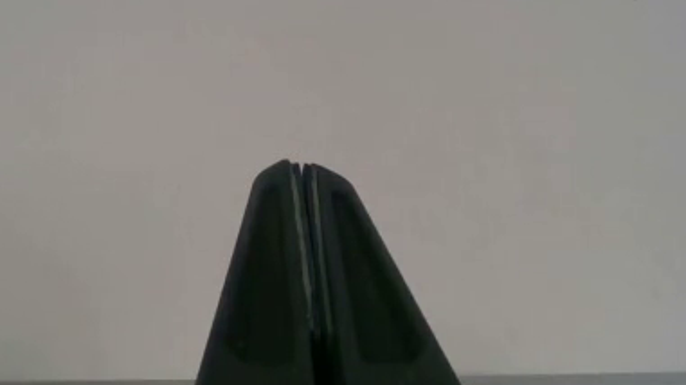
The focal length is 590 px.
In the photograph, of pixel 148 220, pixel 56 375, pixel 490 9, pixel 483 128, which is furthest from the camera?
pixel 490 9

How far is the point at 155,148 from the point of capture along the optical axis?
1.283 ft

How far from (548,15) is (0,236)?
46.5cm

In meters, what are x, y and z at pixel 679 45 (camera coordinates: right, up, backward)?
(0.266, 0.118, -0.517)

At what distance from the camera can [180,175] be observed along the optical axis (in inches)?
14.88

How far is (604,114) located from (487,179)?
116mm

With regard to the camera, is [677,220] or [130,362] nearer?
[130,362]

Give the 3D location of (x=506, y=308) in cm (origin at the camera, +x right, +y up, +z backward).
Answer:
(8.8, -6.4, -34.0)

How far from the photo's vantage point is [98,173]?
37.0 cm

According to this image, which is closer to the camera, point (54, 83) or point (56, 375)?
point (56, 375)

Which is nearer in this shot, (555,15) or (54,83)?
(54,83)

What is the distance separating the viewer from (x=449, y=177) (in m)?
0.400

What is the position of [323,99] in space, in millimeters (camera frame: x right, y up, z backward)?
(-16, 68, -439)

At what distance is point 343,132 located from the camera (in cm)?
41.7

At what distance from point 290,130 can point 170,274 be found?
139 millimetres

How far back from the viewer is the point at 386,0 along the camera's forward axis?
1.745 ft

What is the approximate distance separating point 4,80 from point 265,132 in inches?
8.25

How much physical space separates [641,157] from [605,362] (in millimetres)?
163

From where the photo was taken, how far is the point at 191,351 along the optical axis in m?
0.303

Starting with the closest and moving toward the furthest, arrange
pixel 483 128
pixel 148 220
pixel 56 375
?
pixel 56 375 → pixel 148 220 → pixel 483 128

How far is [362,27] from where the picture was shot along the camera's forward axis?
1.649ft

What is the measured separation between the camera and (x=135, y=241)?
1.119 feet

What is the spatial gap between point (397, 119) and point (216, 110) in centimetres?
12.9
